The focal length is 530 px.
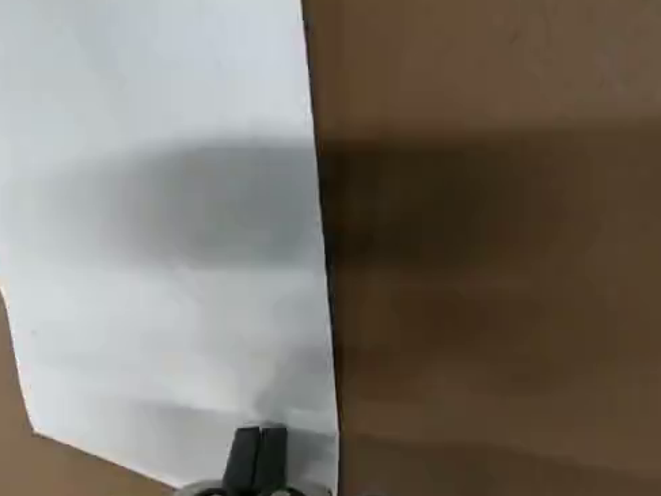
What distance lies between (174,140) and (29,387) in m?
0.137

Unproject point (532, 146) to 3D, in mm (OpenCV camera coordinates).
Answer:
(41, -21, 110)

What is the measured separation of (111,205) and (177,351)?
51 millimetres

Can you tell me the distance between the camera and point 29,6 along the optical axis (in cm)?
15.7

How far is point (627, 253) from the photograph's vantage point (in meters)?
0.107

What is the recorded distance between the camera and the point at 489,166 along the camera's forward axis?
115 mm

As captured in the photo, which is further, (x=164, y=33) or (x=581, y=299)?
(x=164, y=33)

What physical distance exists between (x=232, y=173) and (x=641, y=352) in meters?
0.103

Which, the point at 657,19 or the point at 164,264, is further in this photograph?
the point at 164,264

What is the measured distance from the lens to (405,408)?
136 millimetres

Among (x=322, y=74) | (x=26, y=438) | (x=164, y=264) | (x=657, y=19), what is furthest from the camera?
(x=26, y=438)

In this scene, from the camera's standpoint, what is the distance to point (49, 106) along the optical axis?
0.538 feet

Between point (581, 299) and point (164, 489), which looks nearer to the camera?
point (581, 299)

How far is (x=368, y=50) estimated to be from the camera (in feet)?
0.396

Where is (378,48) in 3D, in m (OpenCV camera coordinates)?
(0.010, -0.044, 0.119)

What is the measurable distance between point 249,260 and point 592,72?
9.1 cm

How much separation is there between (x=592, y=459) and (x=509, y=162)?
6.8 cm

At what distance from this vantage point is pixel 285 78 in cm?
12.9

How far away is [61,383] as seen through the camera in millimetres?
199

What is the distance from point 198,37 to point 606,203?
10.3 cm

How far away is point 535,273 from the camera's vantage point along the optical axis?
0.115m

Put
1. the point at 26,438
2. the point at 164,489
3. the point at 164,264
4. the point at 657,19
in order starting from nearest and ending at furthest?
1. the point at 657,19
2. the point at 164,264
3. the point at 164,489
4. the point at 26,438

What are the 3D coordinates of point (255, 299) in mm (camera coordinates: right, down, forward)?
(-21, 15, 148)
